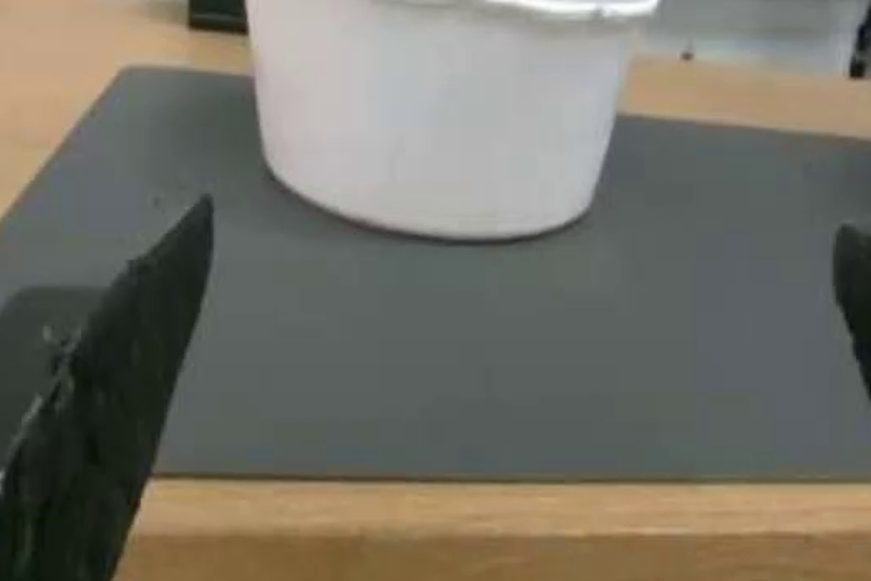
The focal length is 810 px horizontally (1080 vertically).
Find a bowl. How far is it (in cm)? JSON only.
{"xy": [444, 80], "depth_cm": 35.8}
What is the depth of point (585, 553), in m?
0.25
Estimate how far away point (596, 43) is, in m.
0.38
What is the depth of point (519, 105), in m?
0.37
